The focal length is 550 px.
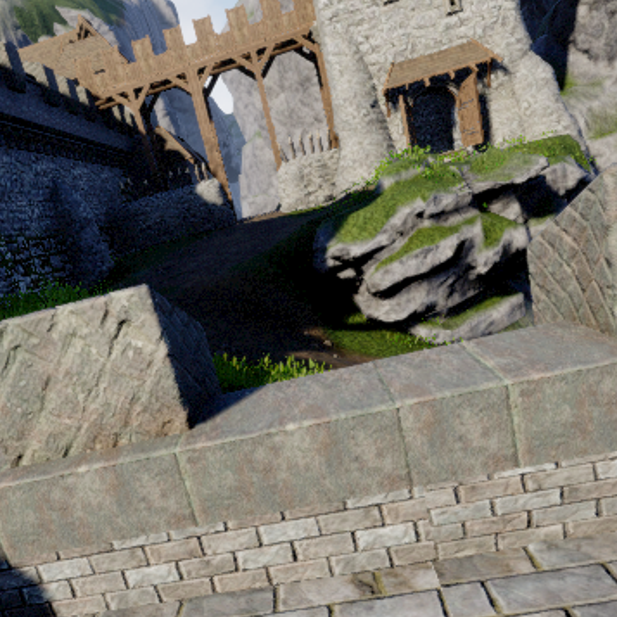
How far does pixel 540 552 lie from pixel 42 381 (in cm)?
323

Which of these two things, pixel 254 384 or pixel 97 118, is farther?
pixel 97 118

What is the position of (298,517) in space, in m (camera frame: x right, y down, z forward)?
(-0.07, 1.30, 3.33)

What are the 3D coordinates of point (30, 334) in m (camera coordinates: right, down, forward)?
(-1.78, 0.17, 3.33)

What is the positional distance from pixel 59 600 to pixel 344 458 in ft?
7.17

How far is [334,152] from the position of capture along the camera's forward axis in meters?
36.3

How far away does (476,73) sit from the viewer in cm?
3223

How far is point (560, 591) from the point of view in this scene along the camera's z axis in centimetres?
298

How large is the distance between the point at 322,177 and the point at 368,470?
112ft

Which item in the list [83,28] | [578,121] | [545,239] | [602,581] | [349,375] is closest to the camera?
[602,581]

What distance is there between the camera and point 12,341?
10.9 ft

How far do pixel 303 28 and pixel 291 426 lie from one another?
36248 mm

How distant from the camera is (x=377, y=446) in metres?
3.25

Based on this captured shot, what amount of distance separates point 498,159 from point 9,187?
20.5 m

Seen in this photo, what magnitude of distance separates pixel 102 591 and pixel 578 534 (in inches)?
118

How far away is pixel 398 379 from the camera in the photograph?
3621 mm

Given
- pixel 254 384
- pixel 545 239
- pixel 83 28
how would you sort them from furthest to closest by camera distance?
pixel 83 28, pixel 254 384, pixel 545 239

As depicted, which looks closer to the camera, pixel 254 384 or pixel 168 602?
pixel 168 602

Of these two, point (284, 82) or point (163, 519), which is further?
point (284, 82)

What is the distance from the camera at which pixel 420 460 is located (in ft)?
10.8

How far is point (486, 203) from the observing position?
24.1 meters

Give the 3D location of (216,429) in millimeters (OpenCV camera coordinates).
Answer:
(-594, 781, 3420)

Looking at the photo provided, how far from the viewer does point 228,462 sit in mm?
3238
